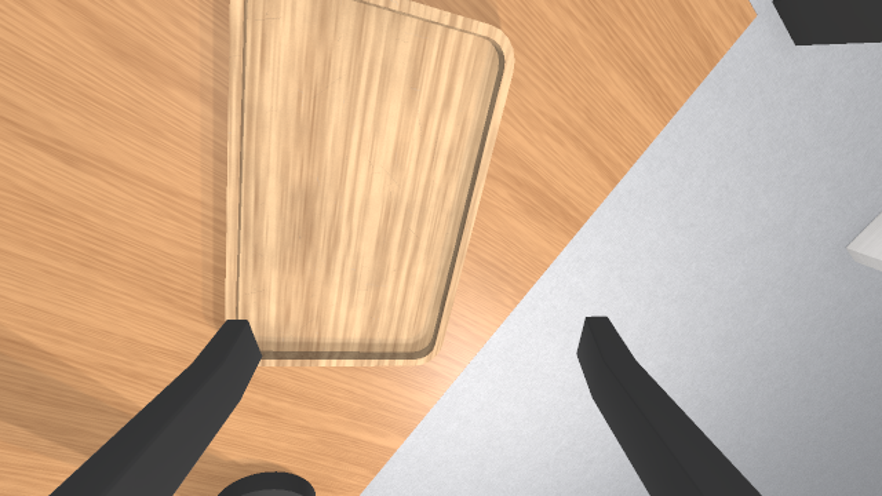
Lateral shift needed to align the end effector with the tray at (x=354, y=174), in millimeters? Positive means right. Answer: -50
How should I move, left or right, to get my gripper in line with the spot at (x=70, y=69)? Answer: left
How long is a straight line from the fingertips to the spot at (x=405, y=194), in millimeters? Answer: 164
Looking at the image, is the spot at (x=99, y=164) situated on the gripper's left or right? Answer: left
